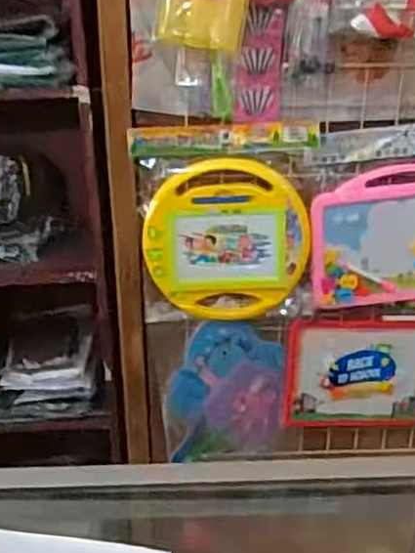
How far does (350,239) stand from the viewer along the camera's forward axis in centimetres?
123.5

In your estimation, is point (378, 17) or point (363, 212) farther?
point (363, 212)

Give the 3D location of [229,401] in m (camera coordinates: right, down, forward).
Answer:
(0.044, 0.244, 1.373)

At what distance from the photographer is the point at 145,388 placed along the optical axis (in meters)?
1.374

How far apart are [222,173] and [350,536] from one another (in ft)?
2.947

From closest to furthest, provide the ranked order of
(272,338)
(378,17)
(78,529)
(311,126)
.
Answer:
(378,17)
(311,126)
(272,338)
(78,529)

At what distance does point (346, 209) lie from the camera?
1215 millimetres

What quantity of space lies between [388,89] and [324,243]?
262 millimetres

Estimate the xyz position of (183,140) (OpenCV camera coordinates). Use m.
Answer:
(-0.040, -0.219, 1.182)

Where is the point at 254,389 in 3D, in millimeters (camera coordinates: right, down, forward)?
(91, 219, 1362)

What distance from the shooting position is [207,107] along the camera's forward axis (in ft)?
3.706

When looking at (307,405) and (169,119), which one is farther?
(307,405)

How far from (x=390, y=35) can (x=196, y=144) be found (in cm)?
33.0

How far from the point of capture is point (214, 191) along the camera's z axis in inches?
47.71

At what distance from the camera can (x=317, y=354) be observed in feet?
4.355

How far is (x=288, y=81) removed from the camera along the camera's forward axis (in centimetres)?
113.6

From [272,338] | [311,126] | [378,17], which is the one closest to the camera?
[378,17]

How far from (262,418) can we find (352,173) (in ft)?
1.656

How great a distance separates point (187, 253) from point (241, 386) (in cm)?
29.5

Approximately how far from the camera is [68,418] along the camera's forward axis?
1405 mm

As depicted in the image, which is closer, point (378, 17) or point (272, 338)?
point (378, 17)

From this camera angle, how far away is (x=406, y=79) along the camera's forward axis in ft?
3.751

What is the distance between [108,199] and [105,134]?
111mm
